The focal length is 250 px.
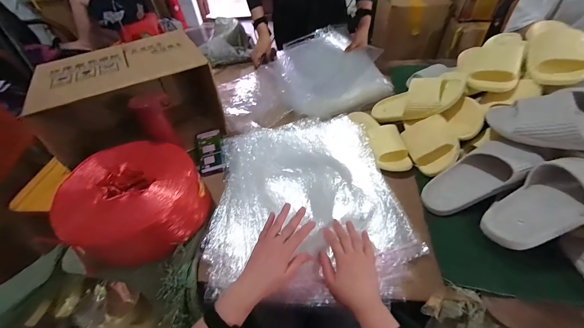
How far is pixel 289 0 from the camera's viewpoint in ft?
3.802

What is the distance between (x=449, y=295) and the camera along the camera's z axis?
0.452 metres

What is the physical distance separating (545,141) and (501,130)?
0.239 feet

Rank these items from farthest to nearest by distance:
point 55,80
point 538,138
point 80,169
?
1. point 55,80
2. point 80,169
3. point 538,138

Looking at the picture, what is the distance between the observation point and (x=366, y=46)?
1.000 metres

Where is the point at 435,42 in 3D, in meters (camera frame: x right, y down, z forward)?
(1.286, -1.088, 2.286)

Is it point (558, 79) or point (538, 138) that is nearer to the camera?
point (538, 138)

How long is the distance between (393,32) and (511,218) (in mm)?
2370

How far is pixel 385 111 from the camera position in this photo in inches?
32.40

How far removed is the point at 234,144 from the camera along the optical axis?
27.97 inches

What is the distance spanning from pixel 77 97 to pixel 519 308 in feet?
3.194

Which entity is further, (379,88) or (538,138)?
(379,88)

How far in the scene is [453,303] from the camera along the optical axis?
17.70 inches

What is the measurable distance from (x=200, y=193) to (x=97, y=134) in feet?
1.119

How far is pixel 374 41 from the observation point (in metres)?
2.479

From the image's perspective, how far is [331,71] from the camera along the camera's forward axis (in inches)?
38.95

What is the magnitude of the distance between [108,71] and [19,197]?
0.445 meters

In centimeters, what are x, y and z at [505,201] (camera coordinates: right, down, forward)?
(42.1, 7.5, 50.1)

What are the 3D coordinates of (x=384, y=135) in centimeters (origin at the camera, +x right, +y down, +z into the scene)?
(25.2, -7.8, 69.7)

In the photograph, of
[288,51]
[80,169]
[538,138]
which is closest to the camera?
[538,138]

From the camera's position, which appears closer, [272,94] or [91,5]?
[272,94]

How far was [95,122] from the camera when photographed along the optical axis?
24.96 inches

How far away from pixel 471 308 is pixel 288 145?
1.668 feet
